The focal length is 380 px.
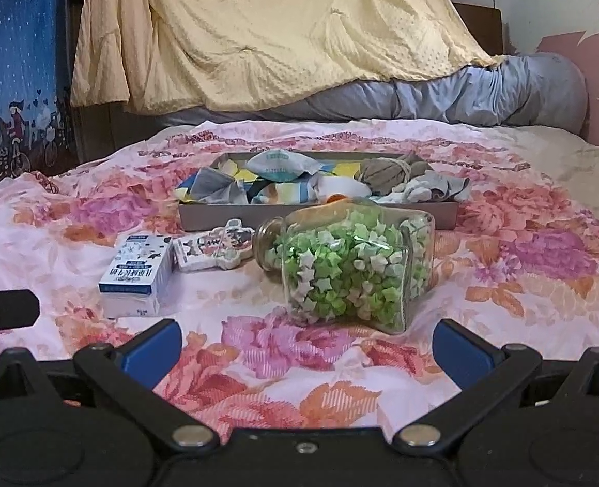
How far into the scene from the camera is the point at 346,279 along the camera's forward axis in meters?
0.302

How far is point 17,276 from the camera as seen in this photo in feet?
1.155

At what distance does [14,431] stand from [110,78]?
4.750 ft

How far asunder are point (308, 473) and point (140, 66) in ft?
4.953

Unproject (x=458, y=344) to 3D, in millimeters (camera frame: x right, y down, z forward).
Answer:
(50, 31, 111)

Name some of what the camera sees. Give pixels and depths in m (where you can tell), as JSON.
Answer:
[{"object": "brown rolled sock", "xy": [384, 173]}, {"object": "shallow cardboard tray", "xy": [208, 218], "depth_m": 0.463}, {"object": "white milk carton", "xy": [139, 277]}]

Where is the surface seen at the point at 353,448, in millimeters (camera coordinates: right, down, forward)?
(9, 33, 55)

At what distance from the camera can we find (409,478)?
0.047 m

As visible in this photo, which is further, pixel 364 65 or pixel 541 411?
pixel 364 65

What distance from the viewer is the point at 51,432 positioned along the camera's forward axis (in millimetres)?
52

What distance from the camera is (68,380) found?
0.079 metres

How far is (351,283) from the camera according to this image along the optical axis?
0.302 m

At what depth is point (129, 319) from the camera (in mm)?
329

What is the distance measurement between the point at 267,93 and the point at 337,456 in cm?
130.2

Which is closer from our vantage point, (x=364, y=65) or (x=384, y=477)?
(x=384, y=477)

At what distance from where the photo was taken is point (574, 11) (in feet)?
3.196

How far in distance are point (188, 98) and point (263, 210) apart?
98.9cm
